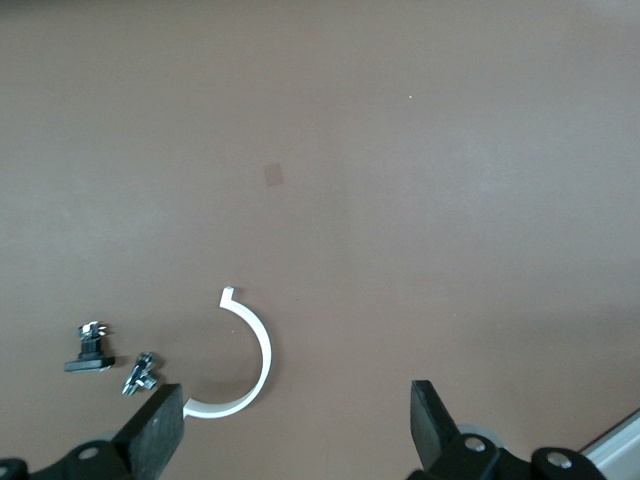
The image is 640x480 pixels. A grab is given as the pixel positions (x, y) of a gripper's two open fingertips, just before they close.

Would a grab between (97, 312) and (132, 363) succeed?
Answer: No

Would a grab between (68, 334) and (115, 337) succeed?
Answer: Yes

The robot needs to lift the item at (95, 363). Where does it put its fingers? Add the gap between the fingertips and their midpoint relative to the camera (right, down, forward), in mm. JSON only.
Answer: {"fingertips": [[82, 319], [107, 376]], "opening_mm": 87, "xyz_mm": [-319, 144, 537]}

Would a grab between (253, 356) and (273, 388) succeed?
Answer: Yes

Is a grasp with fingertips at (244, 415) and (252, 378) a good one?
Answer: No

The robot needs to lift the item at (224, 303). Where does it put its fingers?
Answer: [[255, 363], [277, 369]]

